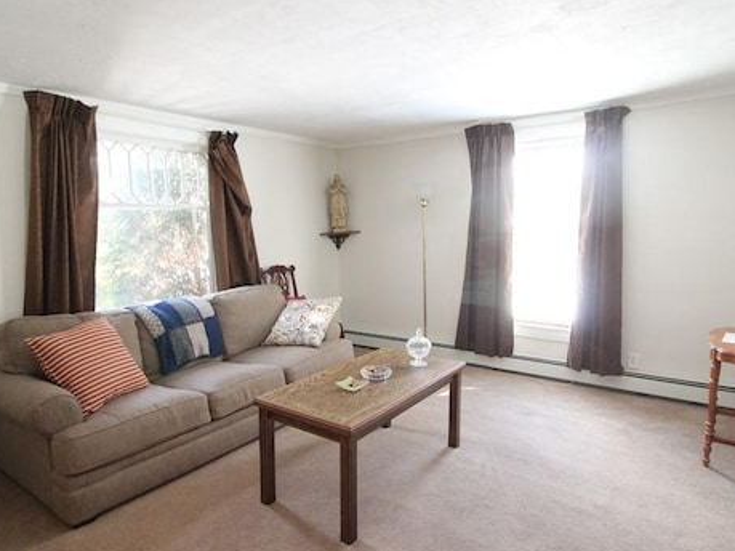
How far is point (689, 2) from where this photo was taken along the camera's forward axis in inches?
79.4

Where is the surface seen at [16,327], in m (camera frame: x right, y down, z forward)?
(-1.97, 0.29, 2.58)

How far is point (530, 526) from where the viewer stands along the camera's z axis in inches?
85.1

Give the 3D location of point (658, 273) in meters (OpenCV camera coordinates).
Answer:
(2.20, -0.01, 3.68)

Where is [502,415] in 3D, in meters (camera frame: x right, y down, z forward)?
(0.96, 1.01, 3.41)

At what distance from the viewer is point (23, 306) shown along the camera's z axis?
292 cm

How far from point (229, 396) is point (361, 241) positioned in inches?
113

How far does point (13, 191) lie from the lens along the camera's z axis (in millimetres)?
2868

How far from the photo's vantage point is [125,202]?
3.51 metres

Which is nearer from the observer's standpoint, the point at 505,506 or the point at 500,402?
the point at 505,506

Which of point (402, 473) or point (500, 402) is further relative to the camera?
point (500, 402)

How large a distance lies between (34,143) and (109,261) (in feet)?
3.02

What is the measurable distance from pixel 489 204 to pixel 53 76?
3367mm

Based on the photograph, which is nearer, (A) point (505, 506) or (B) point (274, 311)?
(A) point (505, 506)

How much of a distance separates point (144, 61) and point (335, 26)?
3.66 feet

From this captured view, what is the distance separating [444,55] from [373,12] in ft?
2.22

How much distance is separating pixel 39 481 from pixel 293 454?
4.33 feet

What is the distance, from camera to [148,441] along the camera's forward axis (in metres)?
2.34

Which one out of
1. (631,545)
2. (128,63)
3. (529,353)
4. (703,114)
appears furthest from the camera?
(529,353)

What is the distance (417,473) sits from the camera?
262 cm

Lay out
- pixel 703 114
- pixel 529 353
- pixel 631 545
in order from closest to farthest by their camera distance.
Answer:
pixel 631 545 → pixel 703 114 → pixel 529 353

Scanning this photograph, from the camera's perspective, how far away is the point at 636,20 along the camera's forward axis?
217 cm

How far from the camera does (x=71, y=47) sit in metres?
2.28
